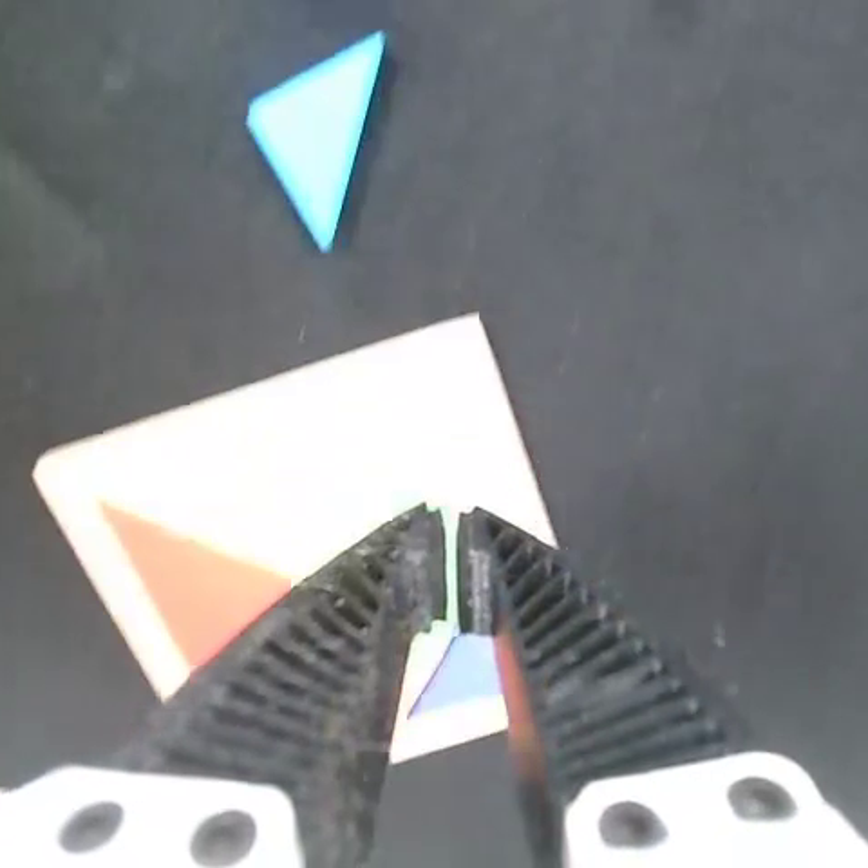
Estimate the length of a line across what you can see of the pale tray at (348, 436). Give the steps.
Real size ≈ 12.9 cm
Opposite edges: (91, 580), (510, 412)
Size in the image = √((510 - 91)² + (580 - 412)²) = 451 px
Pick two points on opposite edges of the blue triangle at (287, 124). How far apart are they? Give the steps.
Real size ≈ 2.8 cm
Opposite edges: (246, 114), (360, 144)
Size in the image = √((360 - 246)² + (144 - 114)²) = 118 px
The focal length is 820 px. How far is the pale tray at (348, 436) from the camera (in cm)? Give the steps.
Depth = focal length × real size / size in the image = 820 × 12.9 / 451 = 23.5 cm
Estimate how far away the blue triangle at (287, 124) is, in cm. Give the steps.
Depth = focal length × real size / size in the image = 820 × 2.8 / 118 = 19.5 cm
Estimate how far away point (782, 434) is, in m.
0.247
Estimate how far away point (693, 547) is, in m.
0.255
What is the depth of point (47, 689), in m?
0.247
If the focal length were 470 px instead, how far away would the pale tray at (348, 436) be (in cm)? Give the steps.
Depth = focal length × real size / size in the image = 470 × 12.9 / 451 = 13.4 cm
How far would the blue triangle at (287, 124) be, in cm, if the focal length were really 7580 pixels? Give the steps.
Depth = focal length × real size / size in the image = 7580 × 2.8 / 118 = 179.9 cm
